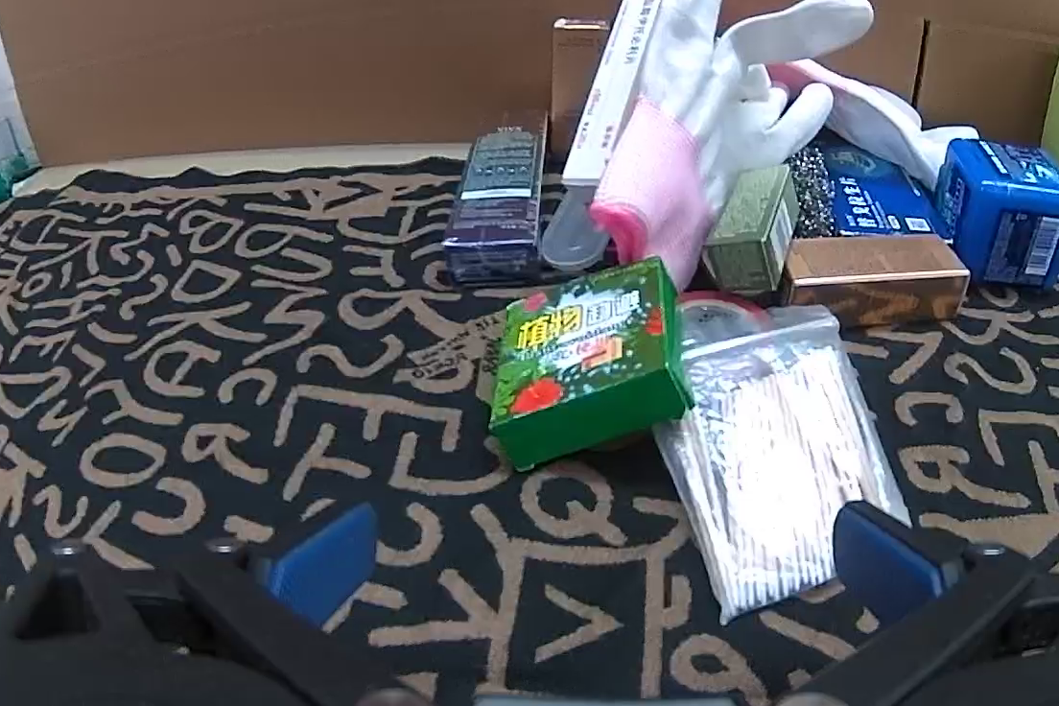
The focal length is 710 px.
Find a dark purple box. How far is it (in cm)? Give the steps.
Location: (495, 198)
Edge pixels: (455, 200), (540, 200)
Apparent size = 540 - 455 = 85 px
Physical size ≈ 3.8 cm
Depth = focal length × physical size / apparent size = 710 × 3.8 / 85 = 31.7 cm
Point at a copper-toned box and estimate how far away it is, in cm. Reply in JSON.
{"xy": [872, 278], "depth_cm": 26.4}
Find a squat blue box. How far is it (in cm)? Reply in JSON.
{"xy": [1007, 208], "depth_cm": 27.2}
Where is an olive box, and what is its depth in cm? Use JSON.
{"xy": [752, 226], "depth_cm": 25.5}
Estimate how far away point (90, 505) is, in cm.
19.9
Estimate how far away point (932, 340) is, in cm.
26.9
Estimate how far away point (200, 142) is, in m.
0.437
